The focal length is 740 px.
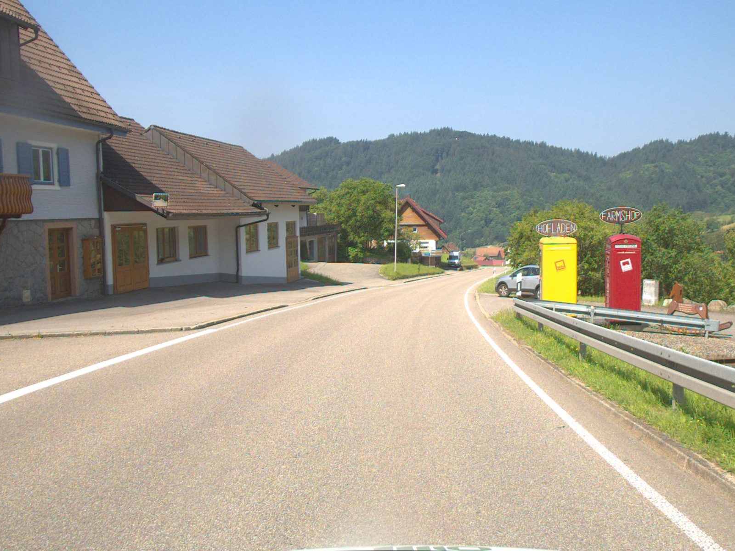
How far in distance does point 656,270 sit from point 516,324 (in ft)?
85.6

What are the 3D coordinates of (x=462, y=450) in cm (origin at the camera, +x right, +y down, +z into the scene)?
(82, 144, 640)

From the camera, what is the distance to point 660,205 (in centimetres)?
4138

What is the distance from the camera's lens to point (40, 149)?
24.6 m

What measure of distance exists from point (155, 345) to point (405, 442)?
887 centimetres

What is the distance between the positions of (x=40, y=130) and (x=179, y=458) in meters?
21.4

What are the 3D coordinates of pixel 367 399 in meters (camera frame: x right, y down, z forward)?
(0.00, 1.40, 8.79)

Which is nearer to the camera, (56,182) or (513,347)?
(513,347)

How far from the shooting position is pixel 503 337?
54.5 feet

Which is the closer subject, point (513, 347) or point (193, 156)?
point (513, 347)

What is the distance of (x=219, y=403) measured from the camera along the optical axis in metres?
8.47

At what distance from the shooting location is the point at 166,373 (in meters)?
10.7

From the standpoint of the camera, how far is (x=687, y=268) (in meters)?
40.5

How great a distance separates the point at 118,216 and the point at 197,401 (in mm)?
22484

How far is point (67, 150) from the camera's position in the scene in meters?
26.1

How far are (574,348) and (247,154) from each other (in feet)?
143

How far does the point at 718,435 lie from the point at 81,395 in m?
6.93

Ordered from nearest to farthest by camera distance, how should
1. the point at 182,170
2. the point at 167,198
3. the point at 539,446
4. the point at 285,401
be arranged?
the point at 539,446 < the point at 285,401 < the point at 167,198 < the point at 182,170

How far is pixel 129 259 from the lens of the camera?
30.1m

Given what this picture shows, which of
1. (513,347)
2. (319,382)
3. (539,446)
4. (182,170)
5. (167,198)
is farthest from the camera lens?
(182,170)

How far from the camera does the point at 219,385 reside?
31.7ft

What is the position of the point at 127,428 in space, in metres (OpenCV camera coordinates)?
(-2.28, 1.39, 7.16)

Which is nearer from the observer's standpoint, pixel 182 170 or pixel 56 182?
pixel 56 182
